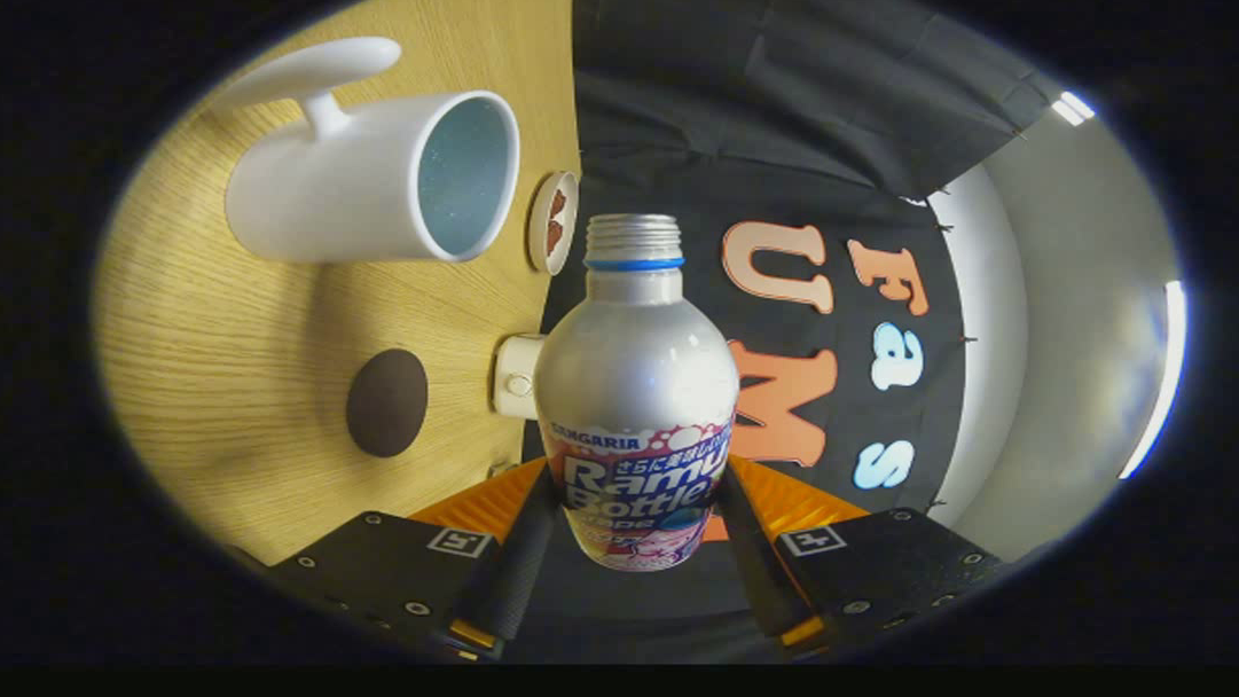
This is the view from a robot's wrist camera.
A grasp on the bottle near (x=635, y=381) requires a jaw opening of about 5.9 centimeters.
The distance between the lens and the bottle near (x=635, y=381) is 9.4 centimeters.
